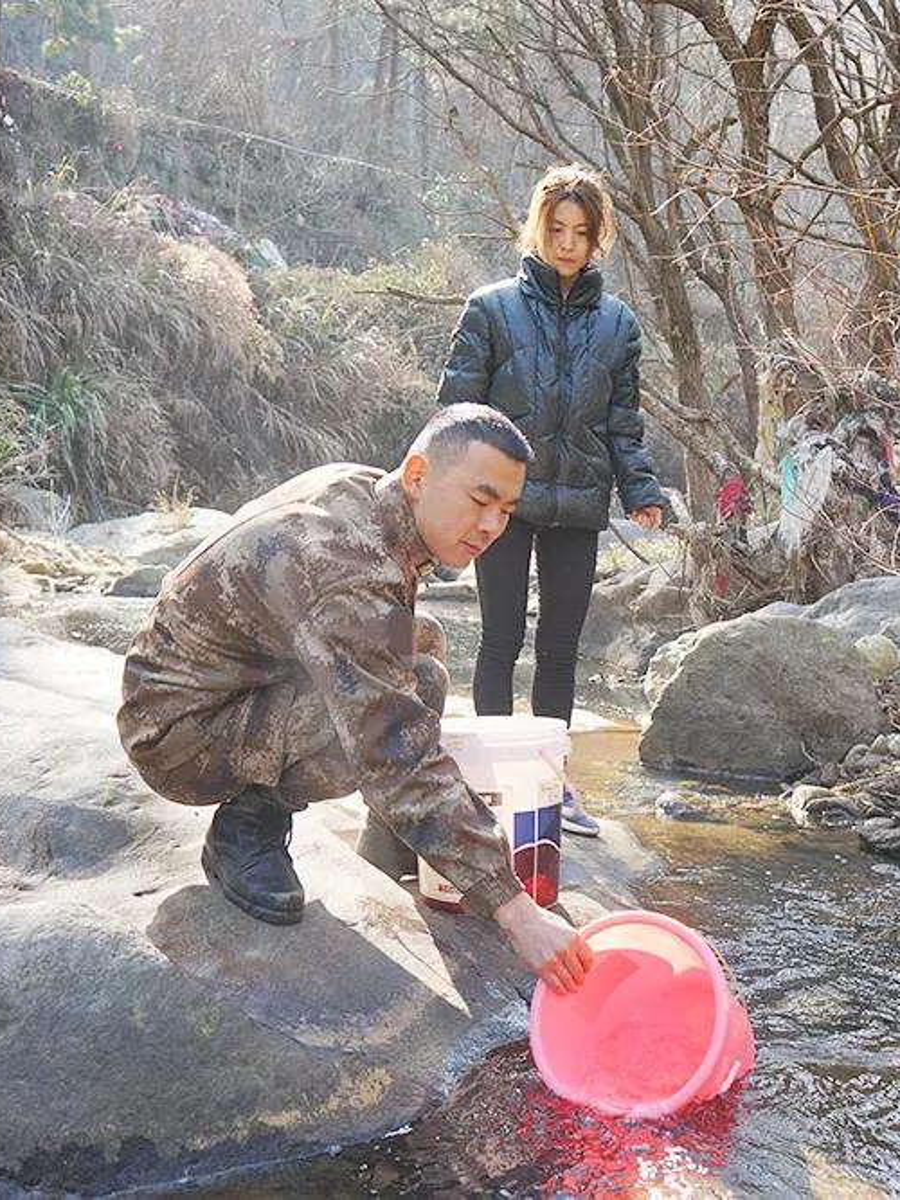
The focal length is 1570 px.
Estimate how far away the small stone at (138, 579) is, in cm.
925.8
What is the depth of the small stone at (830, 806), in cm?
521.1
